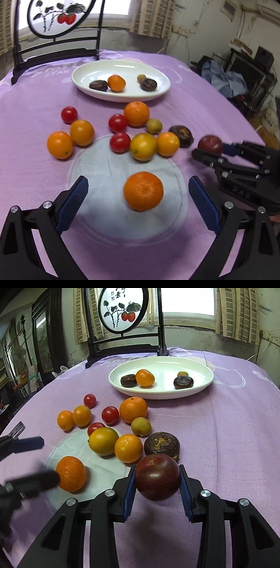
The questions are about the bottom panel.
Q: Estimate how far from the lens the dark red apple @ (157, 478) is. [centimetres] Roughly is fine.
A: About 9 cm
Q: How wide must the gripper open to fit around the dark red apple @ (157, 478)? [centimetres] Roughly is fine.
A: About 3 cm
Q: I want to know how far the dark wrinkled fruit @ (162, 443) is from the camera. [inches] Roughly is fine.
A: About 6 in
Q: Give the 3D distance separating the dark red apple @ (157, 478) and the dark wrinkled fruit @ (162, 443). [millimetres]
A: About 66 mm
